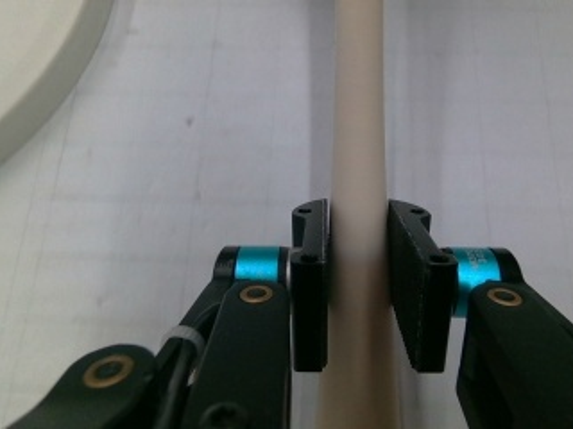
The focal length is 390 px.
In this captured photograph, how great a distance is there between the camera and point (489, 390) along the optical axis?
59mm

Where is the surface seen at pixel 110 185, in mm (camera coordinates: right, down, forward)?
(-58, -10, 134)

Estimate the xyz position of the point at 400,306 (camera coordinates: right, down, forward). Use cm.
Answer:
(2.4, 1.9, 7.9)

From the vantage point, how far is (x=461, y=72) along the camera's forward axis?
0.431ft

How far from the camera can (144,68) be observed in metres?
0.144

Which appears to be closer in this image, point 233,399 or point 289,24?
point 233,399

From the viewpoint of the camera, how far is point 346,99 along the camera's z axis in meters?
0.098

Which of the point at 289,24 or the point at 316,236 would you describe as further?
the point at 289,24

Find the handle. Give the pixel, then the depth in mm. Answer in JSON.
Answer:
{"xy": [359, 134], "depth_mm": 93}

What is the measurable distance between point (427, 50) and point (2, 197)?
0.502 ft

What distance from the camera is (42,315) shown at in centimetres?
12.5

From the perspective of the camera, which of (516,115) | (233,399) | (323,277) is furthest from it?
(516,115)

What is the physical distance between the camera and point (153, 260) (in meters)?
0.126

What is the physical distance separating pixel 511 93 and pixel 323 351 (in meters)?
0.112

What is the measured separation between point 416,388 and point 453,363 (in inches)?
0.50

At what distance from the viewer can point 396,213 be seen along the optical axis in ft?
0.282

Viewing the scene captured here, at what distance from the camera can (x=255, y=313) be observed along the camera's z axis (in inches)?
2.45

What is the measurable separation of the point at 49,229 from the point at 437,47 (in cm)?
14.6
